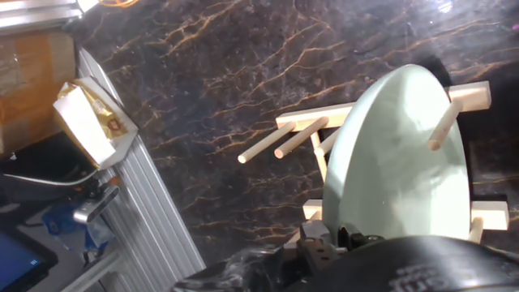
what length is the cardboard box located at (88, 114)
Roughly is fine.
about 14cm
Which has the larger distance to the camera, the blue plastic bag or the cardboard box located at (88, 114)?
the blue plastic bag
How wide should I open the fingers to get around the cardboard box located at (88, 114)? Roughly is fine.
about 8cm
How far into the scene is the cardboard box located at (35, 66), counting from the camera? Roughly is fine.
about 52cm
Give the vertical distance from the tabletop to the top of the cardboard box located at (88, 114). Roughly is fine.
about 6cm
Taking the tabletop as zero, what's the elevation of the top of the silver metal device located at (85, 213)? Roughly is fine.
about 10cm
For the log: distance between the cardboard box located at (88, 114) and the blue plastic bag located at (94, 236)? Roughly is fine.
about 28cm
